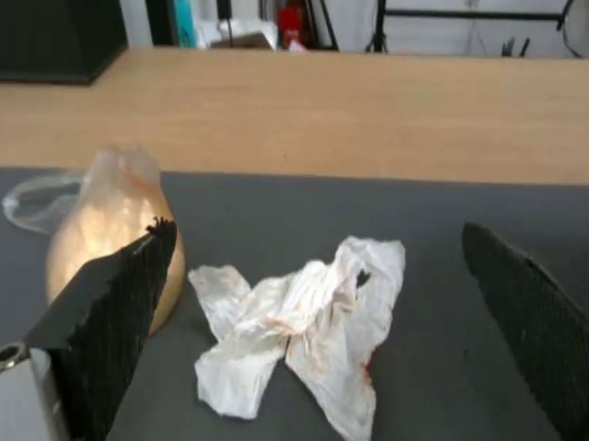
From the viewpoint of this photo, the surface at (459, 429) is 17.8 centimeters away.
In camera coordinates, the surface at (38, 57) has a depth of 44.6 centimeters.
In terms of distance to the camera, between the surface at (436, 39) and the surface at (546, 174) the larger belongs to the surface at (436, 39).
In this image, the depth of the surface at (522, 37) is roughly 257.5 centimeters.
Seen from the camera, the surface at (504, 367) lies at a depth of 20.1 centimeters.
Relative to the camera, the surface at (291, 125) sits at a depth of 39.0 centimeters.
